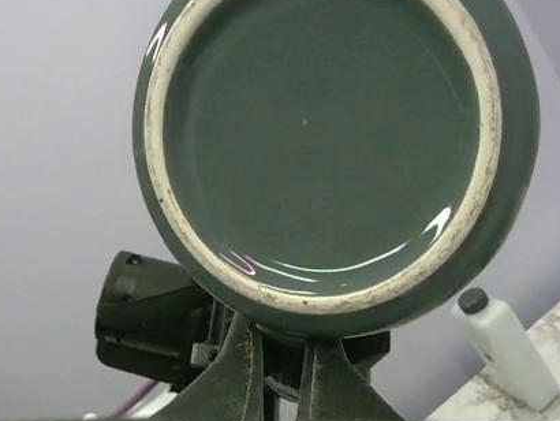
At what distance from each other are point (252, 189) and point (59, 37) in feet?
2.02

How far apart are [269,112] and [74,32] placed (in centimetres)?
61.4

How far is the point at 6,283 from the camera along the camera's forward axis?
2.179 ft

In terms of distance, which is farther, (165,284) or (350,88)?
(165,284)

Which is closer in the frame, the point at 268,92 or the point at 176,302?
the point at 268,92

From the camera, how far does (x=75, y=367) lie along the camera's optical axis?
692 millimetres

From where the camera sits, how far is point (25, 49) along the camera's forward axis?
25.15 inches

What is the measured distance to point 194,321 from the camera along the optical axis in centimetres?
30.6

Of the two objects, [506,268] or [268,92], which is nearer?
[268,92]

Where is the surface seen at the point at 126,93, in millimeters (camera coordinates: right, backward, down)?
(-182, -665, -138)

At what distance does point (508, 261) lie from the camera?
0.81 m

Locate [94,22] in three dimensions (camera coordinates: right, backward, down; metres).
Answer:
(-0.212, -0.649, -0.215)

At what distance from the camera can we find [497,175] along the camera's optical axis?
9.6 cm

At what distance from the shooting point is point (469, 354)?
0.81 meters

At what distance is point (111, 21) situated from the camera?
2.140 feet

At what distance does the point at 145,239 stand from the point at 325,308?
614 millimetres

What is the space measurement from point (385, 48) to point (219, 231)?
4.8 cm

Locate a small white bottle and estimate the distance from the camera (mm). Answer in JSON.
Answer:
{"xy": [510, 342], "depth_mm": 618}
